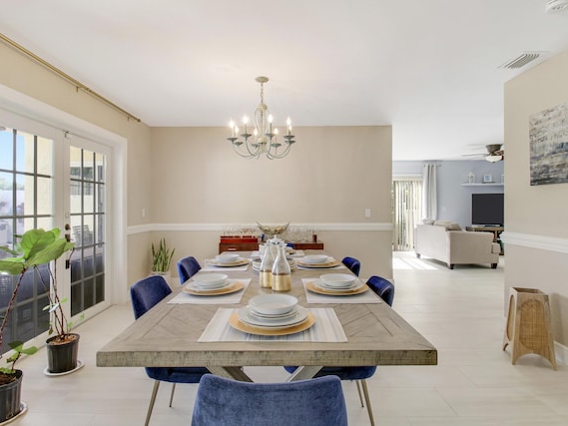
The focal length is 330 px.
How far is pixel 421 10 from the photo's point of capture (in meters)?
1.99

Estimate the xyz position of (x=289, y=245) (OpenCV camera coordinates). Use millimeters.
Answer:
(70, 412, 4132)

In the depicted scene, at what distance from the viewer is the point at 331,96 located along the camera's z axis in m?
3.48

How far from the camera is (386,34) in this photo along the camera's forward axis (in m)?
2.26

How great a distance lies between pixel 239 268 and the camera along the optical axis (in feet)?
7.47

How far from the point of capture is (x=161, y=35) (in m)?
2.20

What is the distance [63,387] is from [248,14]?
267 cm

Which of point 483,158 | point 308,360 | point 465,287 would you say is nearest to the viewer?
point 308,360

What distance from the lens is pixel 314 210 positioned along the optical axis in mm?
4759

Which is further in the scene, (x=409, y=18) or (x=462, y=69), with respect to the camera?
(x=462, y=69)

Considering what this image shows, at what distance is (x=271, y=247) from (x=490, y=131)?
4999 mm

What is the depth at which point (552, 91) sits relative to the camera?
2.68m

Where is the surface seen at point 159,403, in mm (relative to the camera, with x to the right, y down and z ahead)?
(-764, 1165, 1981)

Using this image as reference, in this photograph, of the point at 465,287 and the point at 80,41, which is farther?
the point at 465,287

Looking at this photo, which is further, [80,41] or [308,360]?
[80,41]

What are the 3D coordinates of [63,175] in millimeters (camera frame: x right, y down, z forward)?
(-2016, -346, 2922)

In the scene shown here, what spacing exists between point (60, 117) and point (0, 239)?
1110 mm

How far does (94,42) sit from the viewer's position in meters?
2.27

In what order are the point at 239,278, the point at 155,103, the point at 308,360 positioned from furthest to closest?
the point at 155,103 → the point at 239,278 → the point at 308,360

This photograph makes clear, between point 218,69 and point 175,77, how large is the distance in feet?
1.46

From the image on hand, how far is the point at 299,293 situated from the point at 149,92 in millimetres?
2714

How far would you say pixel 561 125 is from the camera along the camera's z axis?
259cm

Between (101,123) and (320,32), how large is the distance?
2484 mm
